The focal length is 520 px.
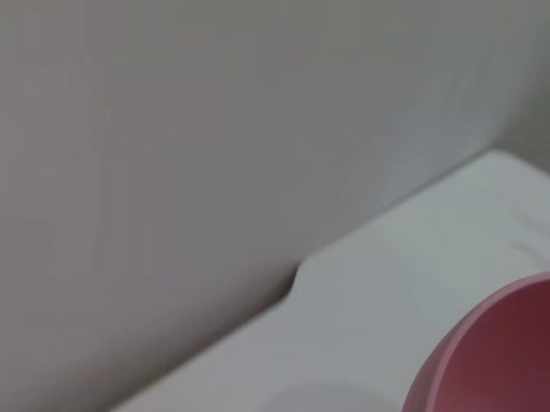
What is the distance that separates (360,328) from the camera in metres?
0.402

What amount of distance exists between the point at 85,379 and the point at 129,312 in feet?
0.166

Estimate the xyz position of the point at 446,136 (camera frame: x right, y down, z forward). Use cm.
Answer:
(17.9, -7.2, 53.3)

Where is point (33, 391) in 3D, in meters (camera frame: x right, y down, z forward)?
(-0.133, 0.104, 0.299)

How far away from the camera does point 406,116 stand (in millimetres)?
447

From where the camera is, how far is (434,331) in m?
0.410

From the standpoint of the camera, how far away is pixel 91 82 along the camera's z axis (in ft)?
0.728

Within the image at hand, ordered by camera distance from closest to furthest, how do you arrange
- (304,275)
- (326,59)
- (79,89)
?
(79,89) < (326,59) < (304,275)

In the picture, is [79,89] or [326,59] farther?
[326,59]

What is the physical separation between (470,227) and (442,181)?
75 mm

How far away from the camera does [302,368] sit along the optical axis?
36.7 cm

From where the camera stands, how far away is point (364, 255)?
46.9cm

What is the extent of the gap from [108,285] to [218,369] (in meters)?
0.106

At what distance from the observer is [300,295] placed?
42.0 centimetres

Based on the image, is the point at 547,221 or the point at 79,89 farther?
the point at 547,221

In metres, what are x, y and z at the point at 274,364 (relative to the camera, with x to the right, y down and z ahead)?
(0.004, 0.109, 0.366)

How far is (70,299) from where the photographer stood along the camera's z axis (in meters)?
0.281

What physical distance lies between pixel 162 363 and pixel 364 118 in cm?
23.5

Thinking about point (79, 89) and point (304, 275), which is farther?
point (304, 275)

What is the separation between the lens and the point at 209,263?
13.98 inches

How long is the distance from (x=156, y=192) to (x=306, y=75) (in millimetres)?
117

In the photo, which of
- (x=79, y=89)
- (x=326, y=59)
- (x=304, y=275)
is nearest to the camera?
(x=79, y=89)

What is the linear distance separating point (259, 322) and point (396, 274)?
0.448ft
